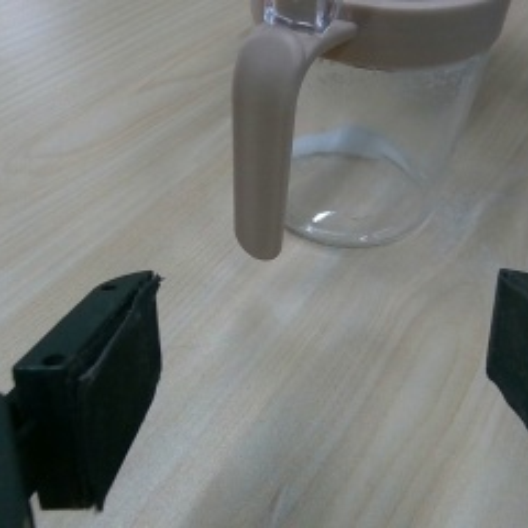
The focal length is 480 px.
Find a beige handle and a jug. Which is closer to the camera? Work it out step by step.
Beige handle: at (280, 51), depth ≈ 11.4 cm
Jug: at (344, 133), depth ≈ 15.5 cm
Compare the depths: 11.4 < 15.5
Closer to the camera: beige handle
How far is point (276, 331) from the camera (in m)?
0.166
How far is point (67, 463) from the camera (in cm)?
6.6
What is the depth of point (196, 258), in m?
0.186
